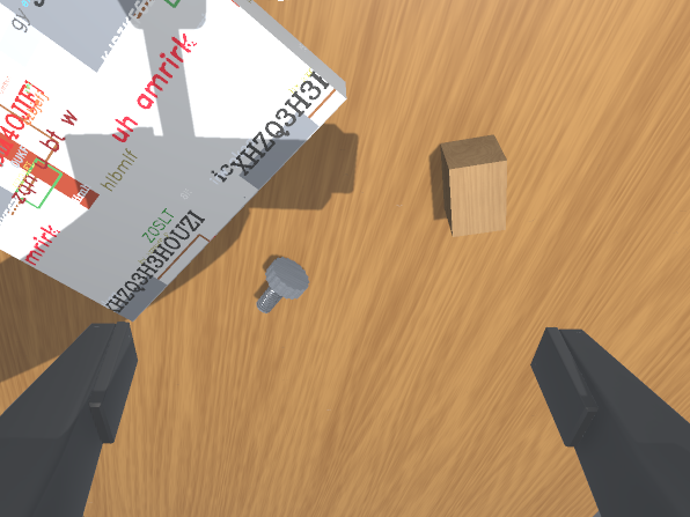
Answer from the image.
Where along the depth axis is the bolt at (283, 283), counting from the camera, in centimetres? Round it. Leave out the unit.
36
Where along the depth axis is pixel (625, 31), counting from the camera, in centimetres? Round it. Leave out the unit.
29
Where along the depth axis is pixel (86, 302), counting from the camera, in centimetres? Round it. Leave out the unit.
40
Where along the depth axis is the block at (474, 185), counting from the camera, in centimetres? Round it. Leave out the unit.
31
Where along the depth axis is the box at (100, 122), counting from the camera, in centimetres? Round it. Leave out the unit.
29
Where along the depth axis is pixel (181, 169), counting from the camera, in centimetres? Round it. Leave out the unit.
31
